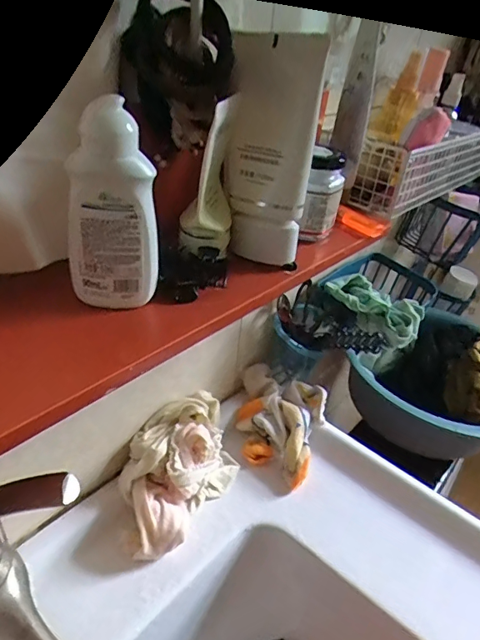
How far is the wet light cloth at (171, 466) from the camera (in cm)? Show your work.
Opposite edges: (206, 391), (134, 559)
Actual span ≈ 18.8 cm
Apparent span = √((206 − 134)² + (559 − 391)²) = 183 px
Focal length ≈ 480 px
Depth = focal length × actual span ÷ apparent span = 480 × 18.8 ÷ 183 = 49.3 cm
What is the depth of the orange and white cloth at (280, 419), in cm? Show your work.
Opposite edges: (323, 388), (290, 490)
Actual span ≈ 13.0 cm
Apparent span = √((323 − 290)² + (490 − 388)²) = 107 px
Depth = focal length × actual span ÷ apparent span = 480 × 13.0 ÷ 107 = 58.3 cm
